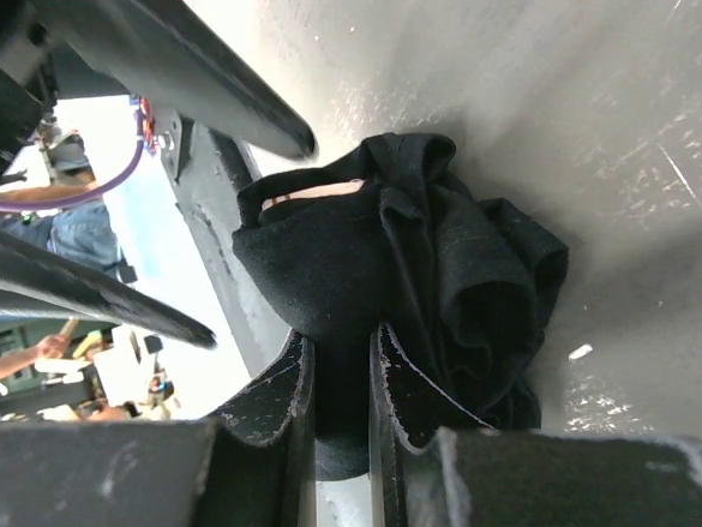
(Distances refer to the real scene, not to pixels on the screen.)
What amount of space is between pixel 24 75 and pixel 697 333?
180 millimetres

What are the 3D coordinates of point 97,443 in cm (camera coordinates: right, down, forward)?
(-1.8, 1.3, 3.3)

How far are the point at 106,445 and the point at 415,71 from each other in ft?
0.417

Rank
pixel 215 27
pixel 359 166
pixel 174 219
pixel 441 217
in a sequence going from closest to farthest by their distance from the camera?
pixel 441 217 < pixel 359 166 < pixel 215 27 < pixel 174 219

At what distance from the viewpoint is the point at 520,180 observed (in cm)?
11.5

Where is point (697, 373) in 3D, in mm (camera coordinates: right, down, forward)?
(70, 22, 92)

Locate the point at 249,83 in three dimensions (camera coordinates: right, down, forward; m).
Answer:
(-0.023, -0.041, 0.108)

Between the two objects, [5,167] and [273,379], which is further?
[5,167]

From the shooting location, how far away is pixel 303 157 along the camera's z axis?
12.3cm

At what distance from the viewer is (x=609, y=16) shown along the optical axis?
88mm

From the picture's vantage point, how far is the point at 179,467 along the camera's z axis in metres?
0.032

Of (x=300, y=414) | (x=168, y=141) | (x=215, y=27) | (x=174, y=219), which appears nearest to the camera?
(x=300, y=414)

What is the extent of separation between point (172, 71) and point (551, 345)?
0.382ft

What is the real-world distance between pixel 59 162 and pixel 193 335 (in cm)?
372.3

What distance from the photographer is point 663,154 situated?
3.41 inches

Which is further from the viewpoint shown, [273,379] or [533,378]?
[533,378]

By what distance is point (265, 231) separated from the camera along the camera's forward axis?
4.77 inches

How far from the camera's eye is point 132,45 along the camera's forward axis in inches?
4.28

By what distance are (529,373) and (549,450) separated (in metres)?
0.106

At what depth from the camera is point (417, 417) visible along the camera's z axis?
76 mm

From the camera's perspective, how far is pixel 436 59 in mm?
127

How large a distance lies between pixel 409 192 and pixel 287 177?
3.8 centimetres

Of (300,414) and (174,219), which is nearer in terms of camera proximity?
(300,414)
